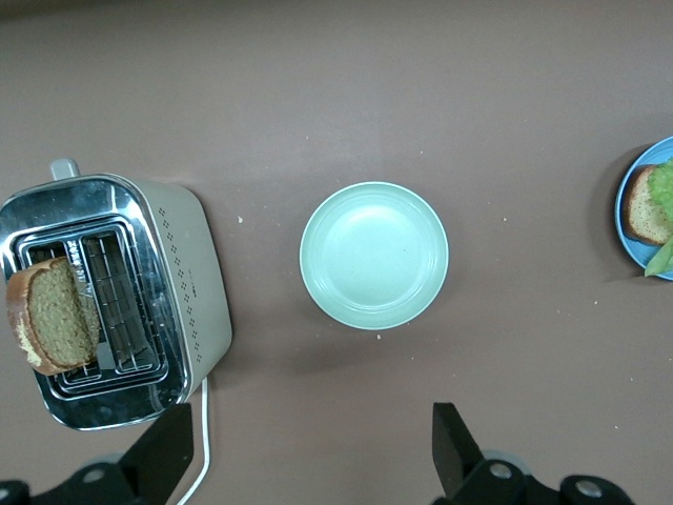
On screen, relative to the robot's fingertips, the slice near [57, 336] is higher.
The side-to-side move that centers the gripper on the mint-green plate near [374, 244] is 5.7 cm right.
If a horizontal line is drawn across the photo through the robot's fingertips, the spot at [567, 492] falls below it.
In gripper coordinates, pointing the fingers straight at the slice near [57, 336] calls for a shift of 24.7 cm left and 2.7 cm down.
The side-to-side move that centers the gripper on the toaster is 18.3 cm left.
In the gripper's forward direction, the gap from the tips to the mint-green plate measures 39.9 cm.
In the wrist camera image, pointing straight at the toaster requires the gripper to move up.
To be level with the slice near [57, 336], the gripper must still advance 20.1 cm.
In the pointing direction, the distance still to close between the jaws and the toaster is 22.2 cm.
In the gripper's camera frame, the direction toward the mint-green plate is up.
